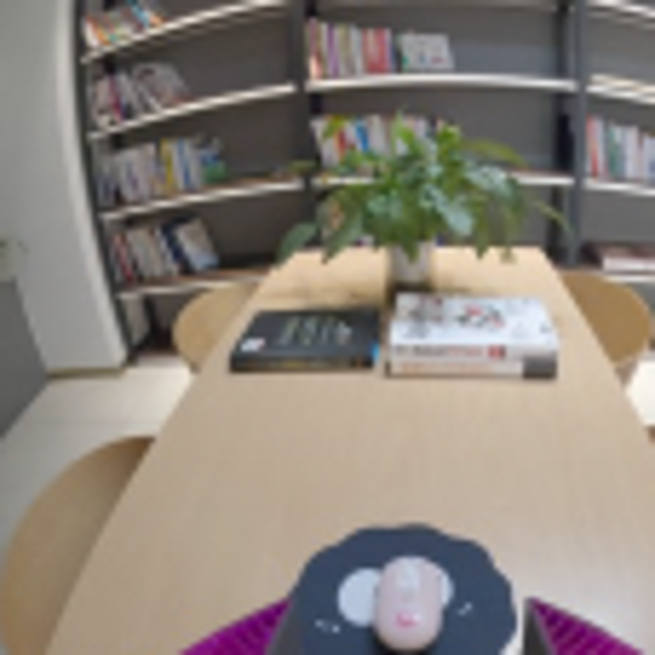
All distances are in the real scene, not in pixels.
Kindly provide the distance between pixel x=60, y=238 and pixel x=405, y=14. 192.7 centimetres
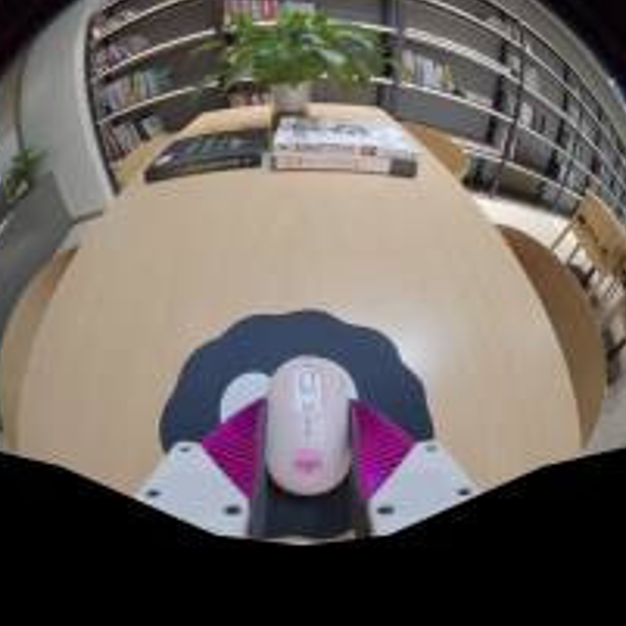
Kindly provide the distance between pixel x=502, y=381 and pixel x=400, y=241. 21.0 centimetres
